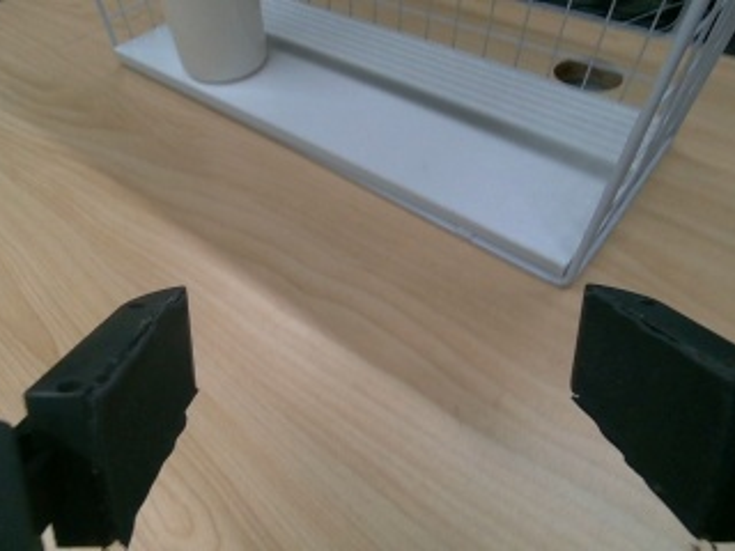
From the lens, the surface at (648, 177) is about 0.313 m away.
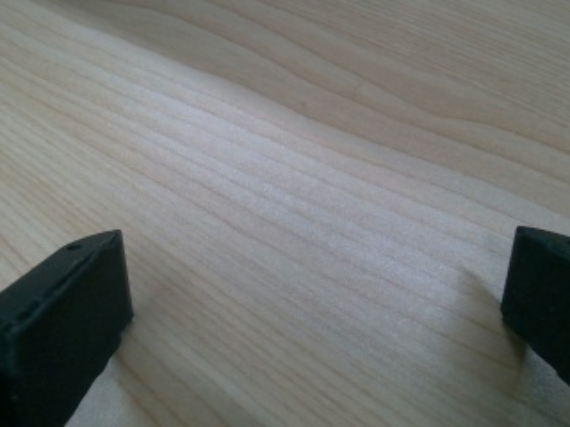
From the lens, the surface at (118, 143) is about 0.121 m away.
